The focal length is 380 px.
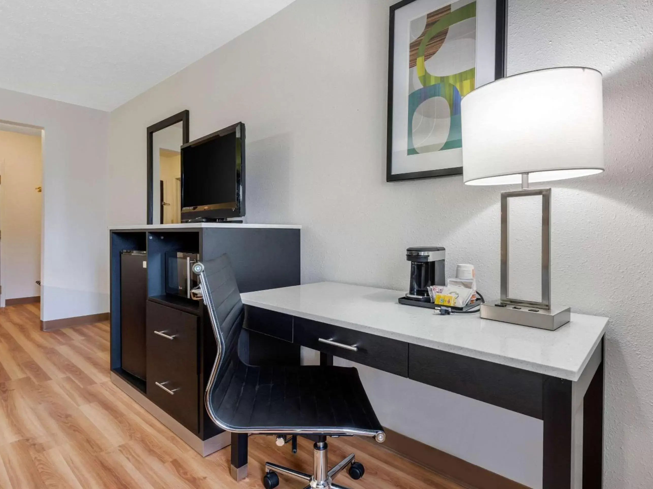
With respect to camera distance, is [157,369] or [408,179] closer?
[408,179]

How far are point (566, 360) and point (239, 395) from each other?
0.91m

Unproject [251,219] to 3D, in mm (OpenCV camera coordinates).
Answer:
(-489, -166, 2451)

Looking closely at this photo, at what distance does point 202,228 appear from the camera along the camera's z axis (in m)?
1.64

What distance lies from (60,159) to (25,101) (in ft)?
1.93

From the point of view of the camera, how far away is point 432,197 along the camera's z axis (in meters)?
1.60

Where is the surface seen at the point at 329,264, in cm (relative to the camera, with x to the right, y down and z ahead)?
(2, 11, 199)

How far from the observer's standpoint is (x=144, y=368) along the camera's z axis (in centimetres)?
225

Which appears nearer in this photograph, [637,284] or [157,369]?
[637,284]

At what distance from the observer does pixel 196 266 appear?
107cm

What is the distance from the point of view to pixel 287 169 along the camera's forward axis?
7.23 ft

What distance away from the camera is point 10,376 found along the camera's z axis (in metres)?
2.51

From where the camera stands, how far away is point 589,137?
3.18 feet

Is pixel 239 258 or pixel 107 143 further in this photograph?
pixel 107 143

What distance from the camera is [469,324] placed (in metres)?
1.10

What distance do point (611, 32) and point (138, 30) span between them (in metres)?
2.56

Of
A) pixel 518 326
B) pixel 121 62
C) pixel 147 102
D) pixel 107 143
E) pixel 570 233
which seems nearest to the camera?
pixel 518 326

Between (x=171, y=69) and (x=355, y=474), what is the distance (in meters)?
3.15

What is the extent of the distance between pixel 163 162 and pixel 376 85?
2.36 meters

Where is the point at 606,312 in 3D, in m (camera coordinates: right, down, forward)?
(0.88, 0.21, 1.22)

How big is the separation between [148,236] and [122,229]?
0.33 m

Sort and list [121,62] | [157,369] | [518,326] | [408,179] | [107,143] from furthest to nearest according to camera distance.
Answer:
[107,143], [121,62], [157,369], [408,179], [518,326]

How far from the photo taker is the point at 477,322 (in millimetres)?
1106
